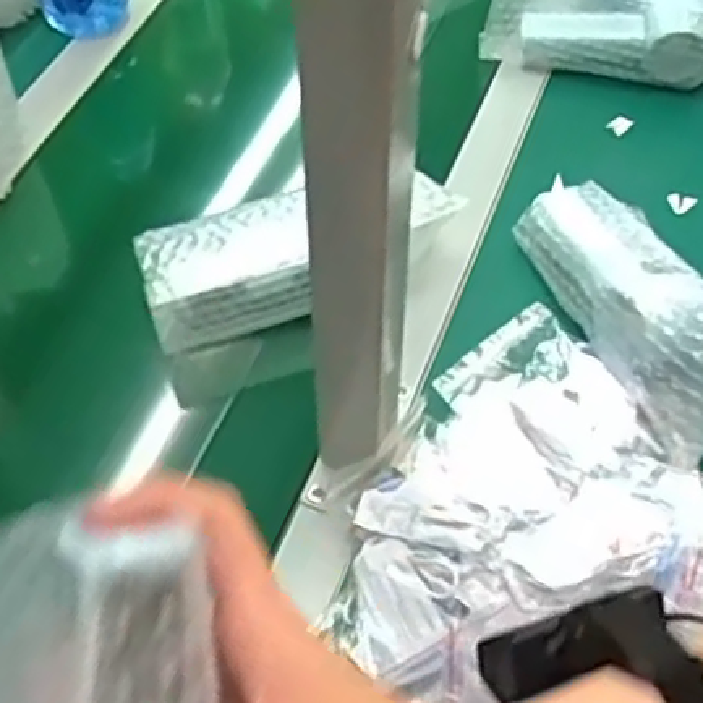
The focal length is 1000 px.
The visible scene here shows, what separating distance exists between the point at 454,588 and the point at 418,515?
46 mm

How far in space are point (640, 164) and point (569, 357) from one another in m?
0.233

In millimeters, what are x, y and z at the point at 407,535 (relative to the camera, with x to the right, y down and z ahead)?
(31, 101, 564)

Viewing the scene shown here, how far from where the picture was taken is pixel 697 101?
2.587 ft

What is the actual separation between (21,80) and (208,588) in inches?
28.29

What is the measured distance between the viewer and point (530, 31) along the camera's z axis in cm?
79.2

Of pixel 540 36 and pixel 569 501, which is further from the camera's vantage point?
pixel 540 36

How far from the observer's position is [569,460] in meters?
0.580

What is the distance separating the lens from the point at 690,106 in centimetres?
78.7

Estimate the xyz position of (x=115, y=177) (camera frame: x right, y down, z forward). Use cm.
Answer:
(-23.8, -17.6, 100.2)

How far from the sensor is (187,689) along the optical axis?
262 mm

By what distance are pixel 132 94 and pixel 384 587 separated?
0.628m

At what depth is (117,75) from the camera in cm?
97.3

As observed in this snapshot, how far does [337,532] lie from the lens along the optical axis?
606 mm

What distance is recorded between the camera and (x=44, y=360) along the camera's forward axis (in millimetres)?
862

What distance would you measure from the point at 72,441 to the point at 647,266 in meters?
0.507

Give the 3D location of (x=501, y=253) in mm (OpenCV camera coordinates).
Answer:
(129, -85, 853)

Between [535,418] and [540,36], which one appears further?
[540,36]

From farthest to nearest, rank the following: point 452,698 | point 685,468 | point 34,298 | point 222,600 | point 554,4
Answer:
1. point 34,298
2. point 554,4
3. point 685,468
4. point 452,698
5. point 222,600

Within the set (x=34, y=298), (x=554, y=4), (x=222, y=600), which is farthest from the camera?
(x=34, y=298)

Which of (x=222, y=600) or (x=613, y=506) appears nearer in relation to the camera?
(x=222, y=600)

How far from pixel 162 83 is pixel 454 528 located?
63.7 cm

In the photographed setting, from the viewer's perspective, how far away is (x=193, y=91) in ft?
3.518
